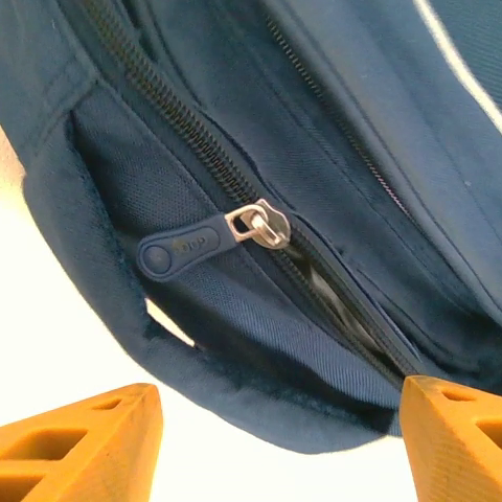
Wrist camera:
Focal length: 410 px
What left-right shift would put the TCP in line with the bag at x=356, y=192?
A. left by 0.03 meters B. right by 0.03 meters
B
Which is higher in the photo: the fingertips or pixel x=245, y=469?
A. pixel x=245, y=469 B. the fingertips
B
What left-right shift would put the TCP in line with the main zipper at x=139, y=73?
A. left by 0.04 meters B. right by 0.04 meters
A
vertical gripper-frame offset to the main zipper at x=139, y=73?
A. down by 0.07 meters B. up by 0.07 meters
B
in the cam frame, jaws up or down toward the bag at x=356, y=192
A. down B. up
B
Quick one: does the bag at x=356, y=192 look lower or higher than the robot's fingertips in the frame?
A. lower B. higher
B
